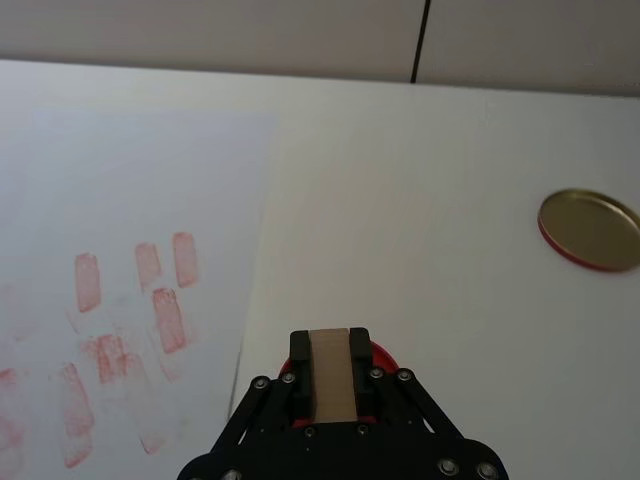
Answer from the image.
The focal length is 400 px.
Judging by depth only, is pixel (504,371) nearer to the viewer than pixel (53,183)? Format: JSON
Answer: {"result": true}
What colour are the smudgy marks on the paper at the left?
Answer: Pinkish red
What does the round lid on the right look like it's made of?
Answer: It looks like it's made of metal.
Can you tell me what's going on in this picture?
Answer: A black gripper holds a tan block over a white surface, with a sheet of paper covered in smudgy marks on the left and a round lid on the right.
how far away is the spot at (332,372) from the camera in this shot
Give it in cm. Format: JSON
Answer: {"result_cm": 15.1}
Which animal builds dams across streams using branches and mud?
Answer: Beavers build dams from branches and mud.
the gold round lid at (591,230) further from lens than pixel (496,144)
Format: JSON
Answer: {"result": false}
